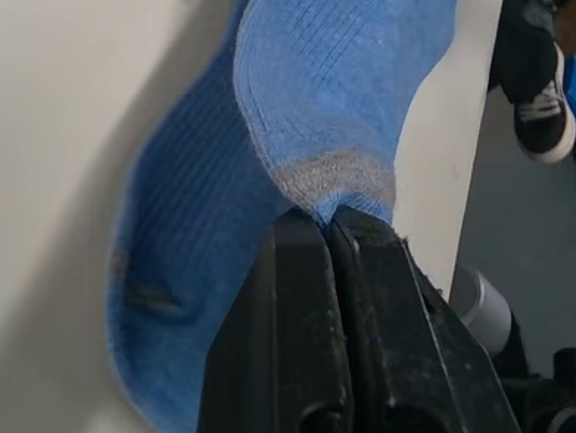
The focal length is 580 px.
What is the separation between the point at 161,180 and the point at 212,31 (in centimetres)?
7.9

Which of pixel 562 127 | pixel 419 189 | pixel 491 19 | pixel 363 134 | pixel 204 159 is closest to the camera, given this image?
pixel 363 134

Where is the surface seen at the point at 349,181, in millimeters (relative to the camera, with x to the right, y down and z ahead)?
(11, -6, 102)

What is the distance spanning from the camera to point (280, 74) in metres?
0.129

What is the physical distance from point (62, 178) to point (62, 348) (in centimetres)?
4.7

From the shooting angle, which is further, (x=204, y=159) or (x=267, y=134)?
(x=204, y=159)

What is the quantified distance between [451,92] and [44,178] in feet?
0.769

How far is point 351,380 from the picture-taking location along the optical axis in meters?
0.064

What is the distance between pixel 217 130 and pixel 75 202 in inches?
2.13

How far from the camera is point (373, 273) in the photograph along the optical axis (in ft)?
0.240

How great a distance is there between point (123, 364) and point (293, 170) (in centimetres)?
7.7

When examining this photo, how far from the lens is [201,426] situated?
0.063 metres

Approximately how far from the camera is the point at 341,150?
0.112m

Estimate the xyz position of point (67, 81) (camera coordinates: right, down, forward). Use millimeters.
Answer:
(-70, -42, 178)

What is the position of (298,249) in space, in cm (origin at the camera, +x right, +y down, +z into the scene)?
(0.1, 0.4, 7.8)

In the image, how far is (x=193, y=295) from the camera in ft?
0.553

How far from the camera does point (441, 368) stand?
0.206 ft

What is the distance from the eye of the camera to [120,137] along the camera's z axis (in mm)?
181

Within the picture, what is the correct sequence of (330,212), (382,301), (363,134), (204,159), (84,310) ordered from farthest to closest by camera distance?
(204,159), (84,310), (363,134), (330,212), (382,301)

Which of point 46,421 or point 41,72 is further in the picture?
point 41,72

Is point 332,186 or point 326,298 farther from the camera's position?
point 332,186

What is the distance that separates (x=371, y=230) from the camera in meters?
0.084
